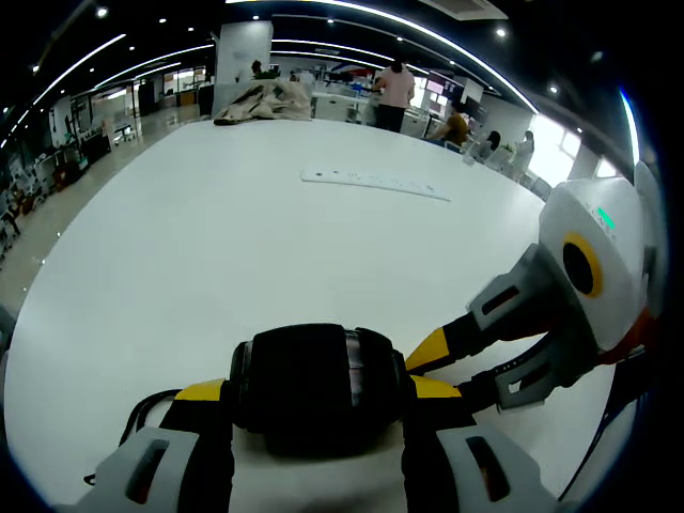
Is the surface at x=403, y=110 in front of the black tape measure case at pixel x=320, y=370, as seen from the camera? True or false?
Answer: False
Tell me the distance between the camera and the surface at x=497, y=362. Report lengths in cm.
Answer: About 16.9 cm
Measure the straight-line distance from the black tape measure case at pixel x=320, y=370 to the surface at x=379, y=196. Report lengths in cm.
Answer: About 32.6 cm
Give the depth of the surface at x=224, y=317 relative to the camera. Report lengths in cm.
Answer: About 16.6 cm
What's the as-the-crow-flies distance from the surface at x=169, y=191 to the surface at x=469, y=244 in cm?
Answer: About 47.9 cm
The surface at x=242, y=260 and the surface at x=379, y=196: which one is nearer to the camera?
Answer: The surface at x=242, y=260
